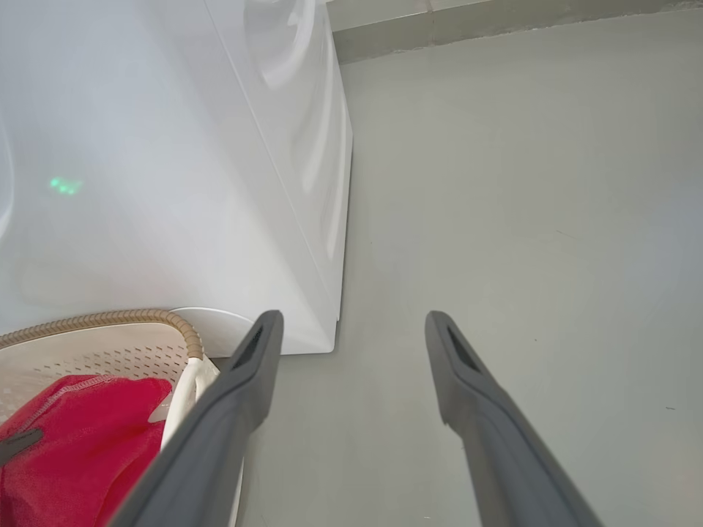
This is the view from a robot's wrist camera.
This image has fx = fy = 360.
range to the spot at pixel (x=22, y=127) - 17.7 cm
range to the spot at pixel (x=131, y=369) - 33.5 cm
range to the spot at pixel (x=588, y=389) - 31.9 cm
range to the spot at pixel (x=68, y=430) - 29.5 cm
range to the spot at pixel (x=97, y=99) - 16.7 cm
range to the spot at pixel (x=660, y=55) - 63.6 cm
